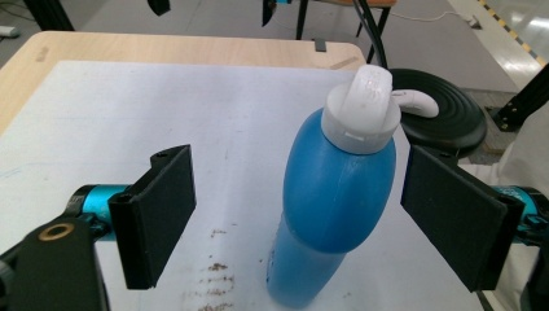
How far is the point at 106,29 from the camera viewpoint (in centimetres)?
176.5

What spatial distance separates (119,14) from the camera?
188.1cm

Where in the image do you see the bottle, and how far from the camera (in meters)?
(337, 195), 0.120 meters

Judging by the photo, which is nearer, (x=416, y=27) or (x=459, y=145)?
(x=459, y=145)

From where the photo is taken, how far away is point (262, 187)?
31.3 centimetres

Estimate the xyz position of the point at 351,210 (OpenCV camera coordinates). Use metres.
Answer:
(0.033, 0.024, 0.121)

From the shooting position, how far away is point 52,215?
0.902 ft

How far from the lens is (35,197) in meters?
0.28

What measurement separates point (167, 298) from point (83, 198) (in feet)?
0.65

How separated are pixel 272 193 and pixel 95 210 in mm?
240

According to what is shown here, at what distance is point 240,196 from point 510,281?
33.3cm

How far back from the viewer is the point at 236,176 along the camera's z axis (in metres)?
0.32

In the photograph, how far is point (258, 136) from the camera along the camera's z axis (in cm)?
36.0

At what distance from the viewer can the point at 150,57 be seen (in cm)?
48.1

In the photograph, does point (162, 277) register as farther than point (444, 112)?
No

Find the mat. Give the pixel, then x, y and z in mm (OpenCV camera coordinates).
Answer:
[214,268], at (-55, 103, 255)

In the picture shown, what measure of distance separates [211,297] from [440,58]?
1995mm

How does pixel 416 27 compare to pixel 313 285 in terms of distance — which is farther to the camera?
pixel 416 27

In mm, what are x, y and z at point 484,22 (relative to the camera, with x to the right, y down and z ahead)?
(1579, -998, 2094)
